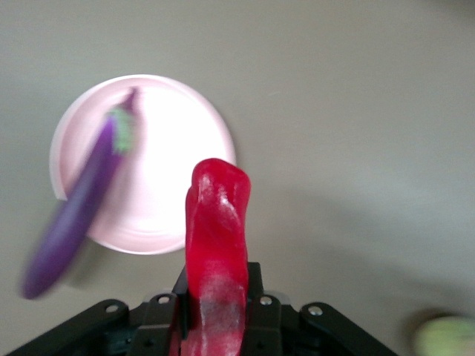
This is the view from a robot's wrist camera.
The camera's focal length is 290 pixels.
Question: Hey, how wide's the purple eggplant near (82, 200)?
Answer: 33 mm.

Question: What's the span of the purple eggplant near (82, 200) along its longest direction?
Answer: 230 mm.

Question: In terms of distance to the camera, which is greater: the chili near (217, 230) or the purple eggplant near (82, 200)?
Answer: The purple eggplant.

